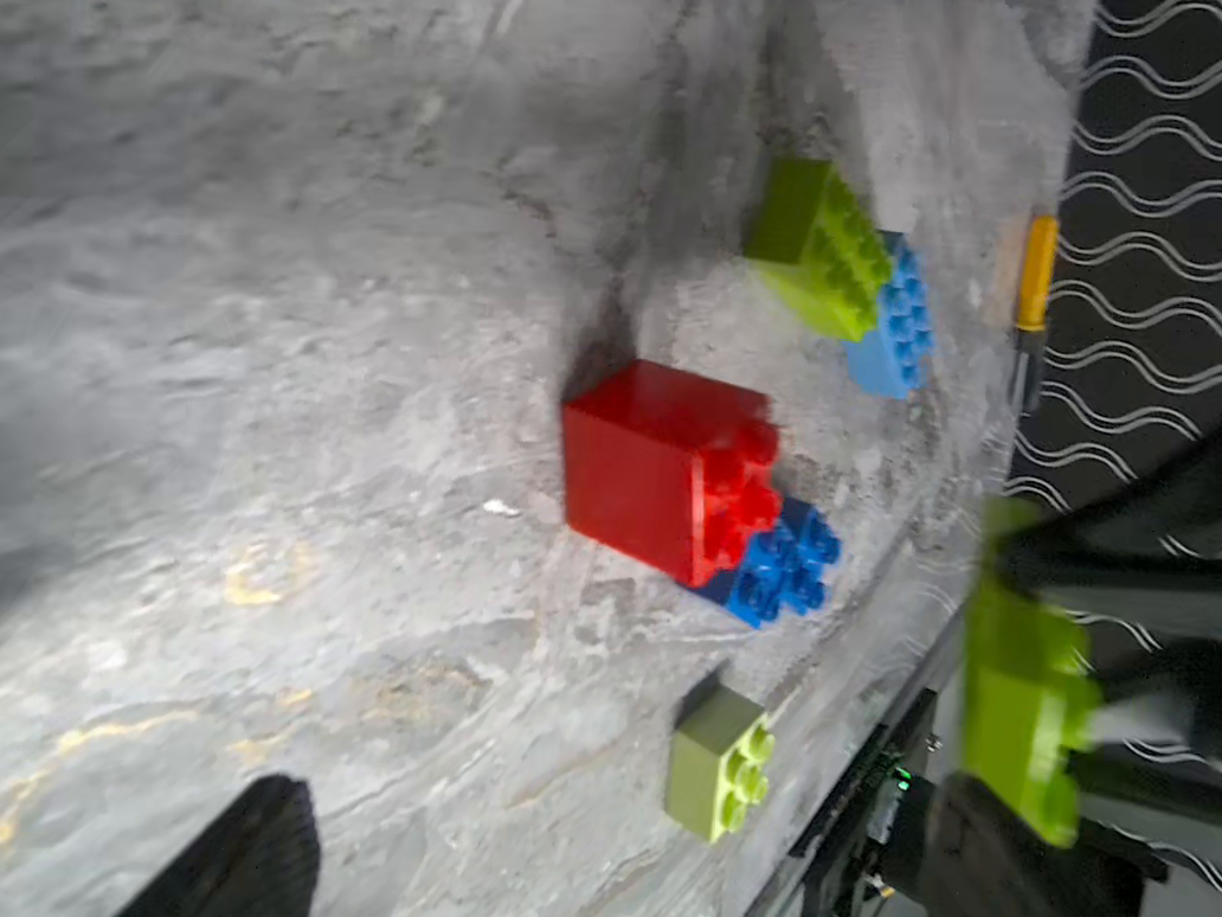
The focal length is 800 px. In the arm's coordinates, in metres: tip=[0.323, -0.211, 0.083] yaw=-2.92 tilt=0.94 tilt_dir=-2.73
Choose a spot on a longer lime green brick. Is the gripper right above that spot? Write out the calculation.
Longer lime green brick: at (817, 251)
Going straight down, the gripper lands at: (286, 606)
Error right in the picture ≈ 0.160 m
Error up in the picture ≈ 0.036 m
Picture right, in the arm's axes = (cos(yaw), sin(yaw)) = (cos(-2.92), sin(-2.92)) = (-0.976, -0.220)
Picture up, in the arm's axes = (-sin(yaw), cos(yaw)) = (0.220, -0.976)
Move = error right × picture right + error up × picture up = 0.160 × (-0.976, -0.220) + 0.036 × (0.220, -0.976) = (-0.148, -0.070) m
Target = tip + move = (0.323, -0.211) + (-0.148, -0.070) = (0.175, -0.281) m
Distance to move = √((-0.148)² + (-0.070)²) = 0.164 m
Lined up (within 0.02 m)? 0.164 ≥ 0.02, so no
